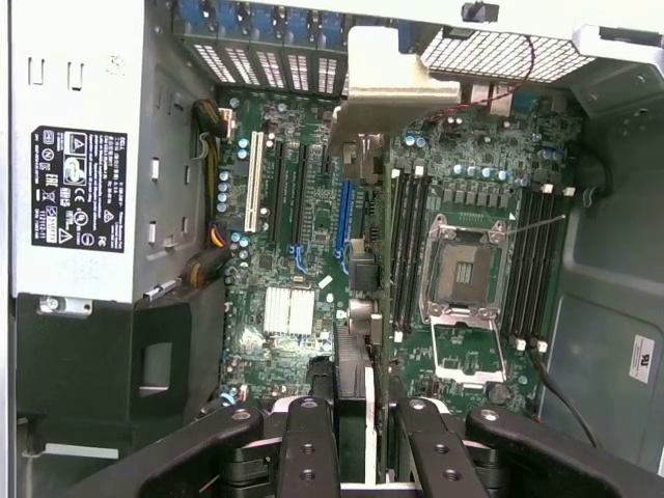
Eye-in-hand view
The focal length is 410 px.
Please determine how far apart the green motherboard @ <292, 358> and the card @ <353, 375> are. Tell me briefly.
26.6 cm or so.
Please determine how far apart the bare processor socket @ <462, 270> and the point at <364, 415> are. Tell me briefly.
28.6 cm or so.
Please determine how far apart the point at <609, 255> and the point at <442, 294> are. Tell me briefly.
13.7 cm or so.
Please determine how far apart the point at <272, 308> and the point at <422, 433> are. Tell me briefly.
28.7 cm or so.
Please determine how far apart the point at <481, 153> and the point at <554, 473> are. Tell me briefly.
32.4 cm or so.
The green motherboard @ <292, 358> — depth? Answer in a sentence.
It's roughly 38.3 cm from the lens.
what is distance of the card @ <353, 375> to the camera
Answer in a sentence.
Its depth is about 12.7 cm.
